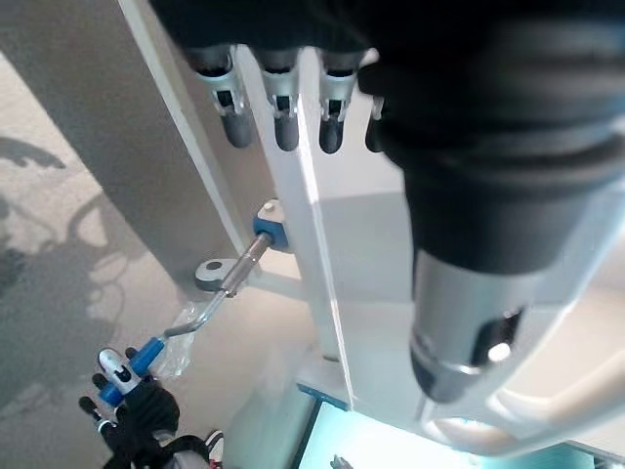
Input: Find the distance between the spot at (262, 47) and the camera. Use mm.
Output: Around 75 mm
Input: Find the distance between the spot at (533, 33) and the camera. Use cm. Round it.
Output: Around 4 cm
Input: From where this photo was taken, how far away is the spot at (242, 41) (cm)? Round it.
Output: Around 7 cm
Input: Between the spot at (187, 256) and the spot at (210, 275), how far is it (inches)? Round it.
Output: Around 4 in
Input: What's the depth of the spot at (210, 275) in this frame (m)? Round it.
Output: Around 0.71 m
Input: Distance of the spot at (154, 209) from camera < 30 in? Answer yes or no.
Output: Yes
